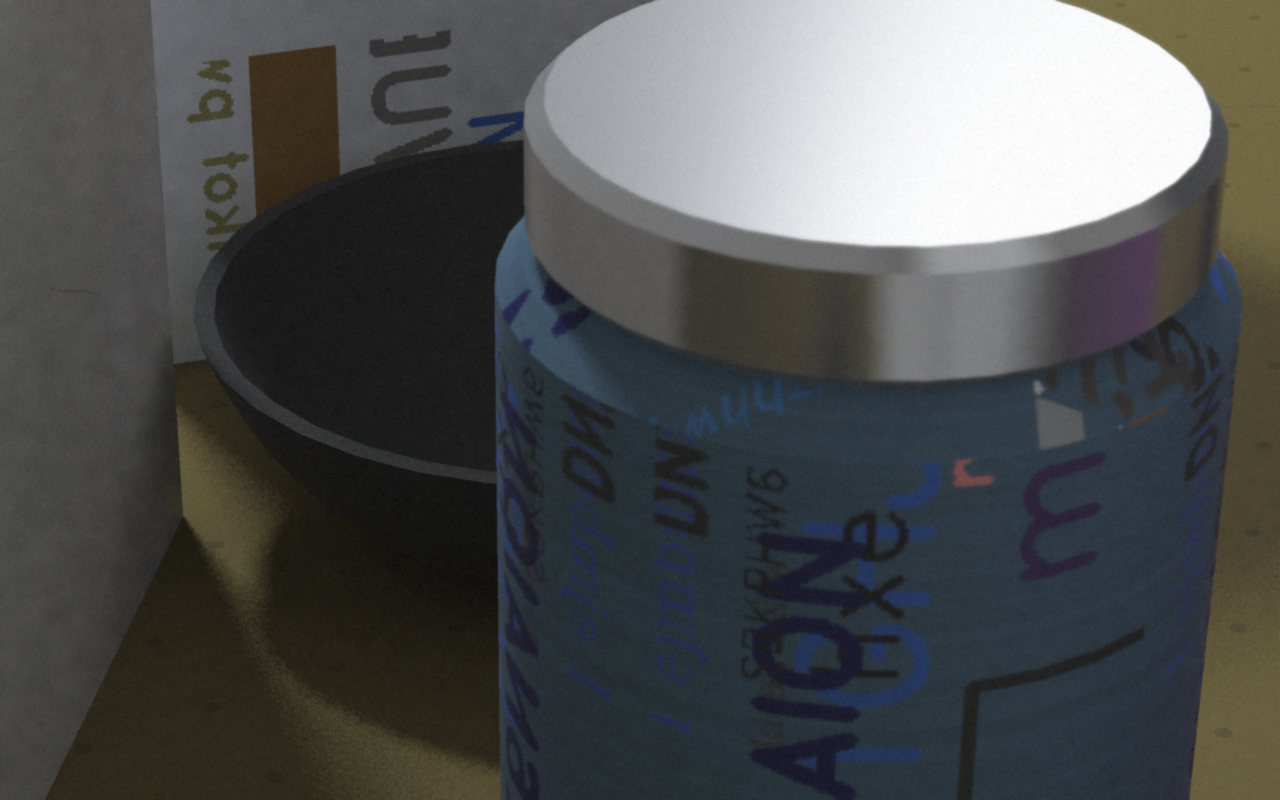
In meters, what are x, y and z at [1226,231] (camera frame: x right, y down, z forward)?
(0.104, -0.030, 0.601)

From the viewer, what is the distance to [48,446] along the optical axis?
1.436 feet

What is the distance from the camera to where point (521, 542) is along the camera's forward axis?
34.5 cm

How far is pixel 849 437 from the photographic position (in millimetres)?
315

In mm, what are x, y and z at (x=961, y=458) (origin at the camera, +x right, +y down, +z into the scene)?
(30, 5, 315)

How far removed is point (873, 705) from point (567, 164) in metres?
0.060

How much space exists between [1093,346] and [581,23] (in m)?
0.243

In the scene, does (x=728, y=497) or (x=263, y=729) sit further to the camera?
(x=263, y=729)

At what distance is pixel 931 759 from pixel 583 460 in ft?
0.147

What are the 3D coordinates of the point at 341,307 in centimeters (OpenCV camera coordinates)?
(-4.7, -1.4, 53.0)

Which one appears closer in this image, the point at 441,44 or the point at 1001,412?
the point at 1001,412

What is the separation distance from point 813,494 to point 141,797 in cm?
16.2

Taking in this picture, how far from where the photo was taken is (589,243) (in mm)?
322

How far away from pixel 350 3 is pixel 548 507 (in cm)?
21.3

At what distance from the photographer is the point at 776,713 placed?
1.079 ft

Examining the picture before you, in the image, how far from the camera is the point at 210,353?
484mm

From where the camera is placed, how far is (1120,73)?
34.3cm

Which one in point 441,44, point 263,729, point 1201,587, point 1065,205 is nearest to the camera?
point 1065,205

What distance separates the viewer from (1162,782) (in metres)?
0.352

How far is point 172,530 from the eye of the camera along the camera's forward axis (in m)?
0.506

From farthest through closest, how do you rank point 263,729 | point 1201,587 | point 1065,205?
point 263,729 → point 1201,587 → point 1065,205

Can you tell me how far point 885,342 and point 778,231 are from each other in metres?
0.014
